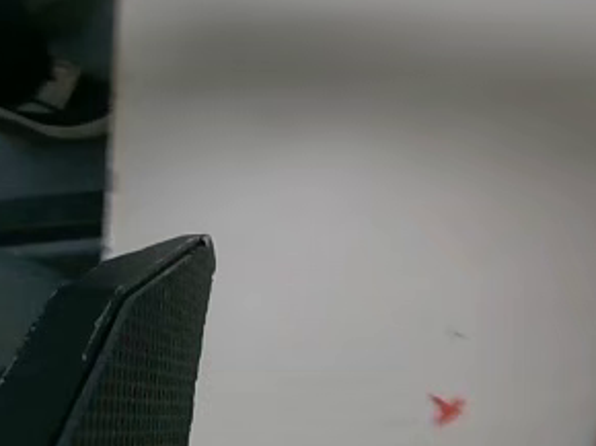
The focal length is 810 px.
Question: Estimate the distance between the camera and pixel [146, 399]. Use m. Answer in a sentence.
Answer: Its depth is about 0.08 meters.

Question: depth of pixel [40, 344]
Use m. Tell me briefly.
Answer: Depth: 0.07 meters.

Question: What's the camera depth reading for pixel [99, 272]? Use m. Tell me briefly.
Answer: Maybe 0.09 meters.

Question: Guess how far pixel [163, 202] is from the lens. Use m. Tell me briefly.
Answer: Around 0.36 meters.

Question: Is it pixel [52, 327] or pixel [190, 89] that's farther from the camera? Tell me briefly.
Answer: Farther: pixel [190, 89]

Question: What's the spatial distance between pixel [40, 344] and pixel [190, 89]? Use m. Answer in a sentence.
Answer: It comes to 0.32 meters.

